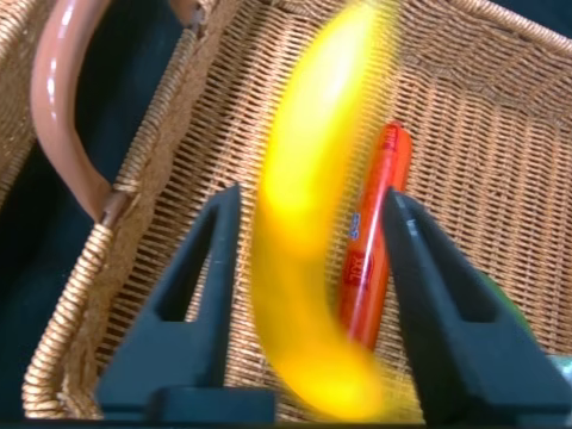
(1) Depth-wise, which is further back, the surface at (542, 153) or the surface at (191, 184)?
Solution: the surface at (542, 153)
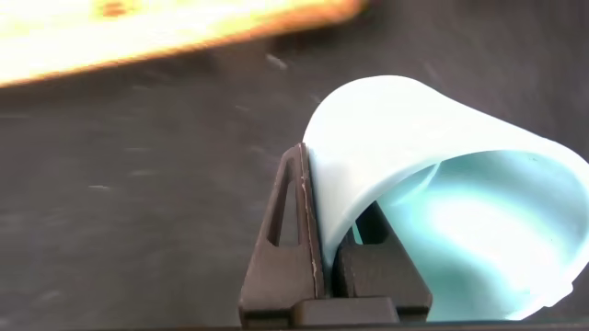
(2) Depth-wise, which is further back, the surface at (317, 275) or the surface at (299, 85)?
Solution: the surface at (299, 85)
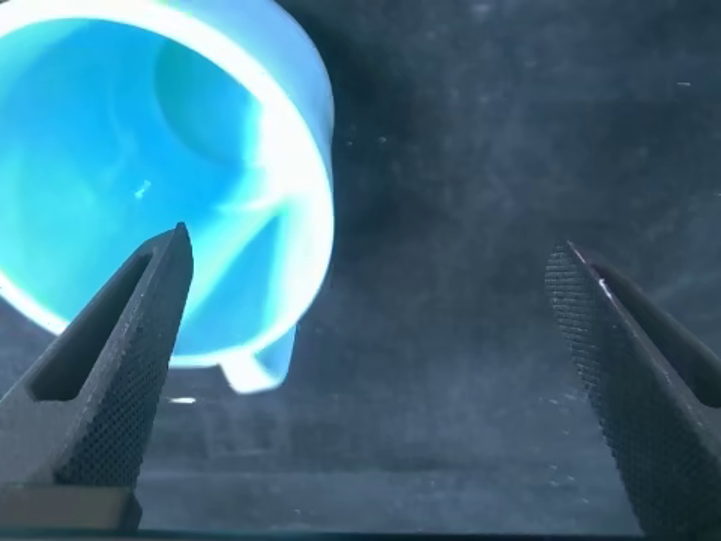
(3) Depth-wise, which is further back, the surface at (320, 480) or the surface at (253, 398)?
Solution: the surface at (320, 480)
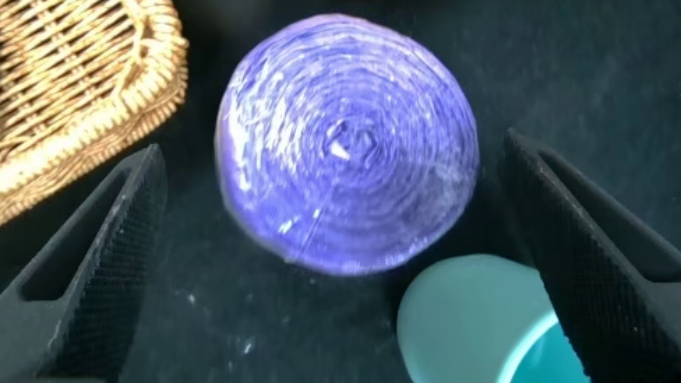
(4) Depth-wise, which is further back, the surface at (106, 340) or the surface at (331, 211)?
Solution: the surface at (331, 211)
